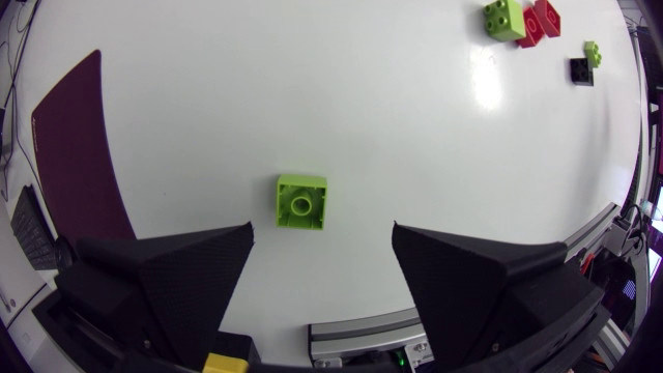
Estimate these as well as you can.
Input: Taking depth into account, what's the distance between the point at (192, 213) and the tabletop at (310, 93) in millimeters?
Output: 140
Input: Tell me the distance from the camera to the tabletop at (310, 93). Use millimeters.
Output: 160
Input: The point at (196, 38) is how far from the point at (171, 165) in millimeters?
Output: 106
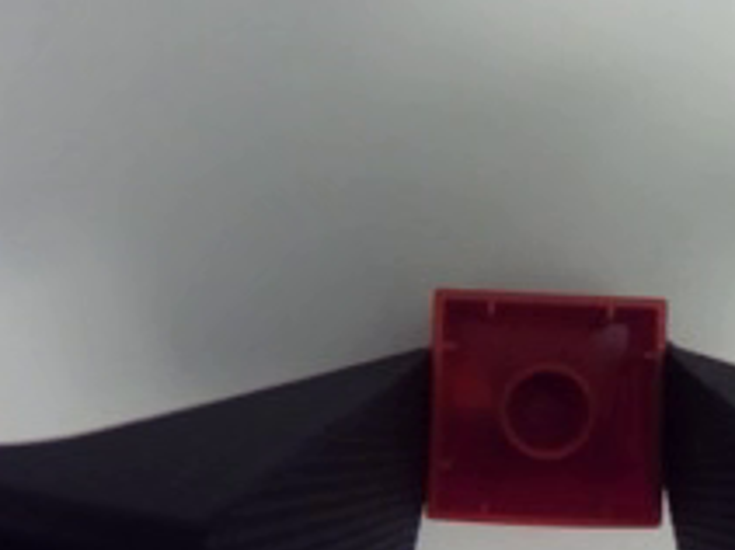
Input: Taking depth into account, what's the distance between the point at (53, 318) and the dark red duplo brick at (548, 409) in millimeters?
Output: 95
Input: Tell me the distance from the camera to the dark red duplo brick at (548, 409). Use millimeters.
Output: 97
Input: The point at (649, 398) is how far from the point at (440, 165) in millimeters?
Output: 57
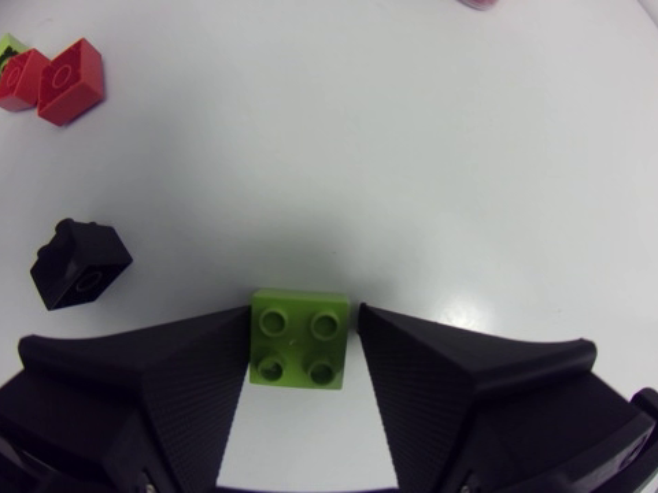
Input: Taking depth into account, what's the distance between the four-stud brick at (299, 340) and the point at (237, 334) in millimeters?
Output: 24
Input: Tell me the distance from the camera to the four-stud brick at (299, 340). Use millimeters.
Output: 112
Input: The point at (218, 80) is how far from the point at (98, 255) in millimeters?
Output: 88
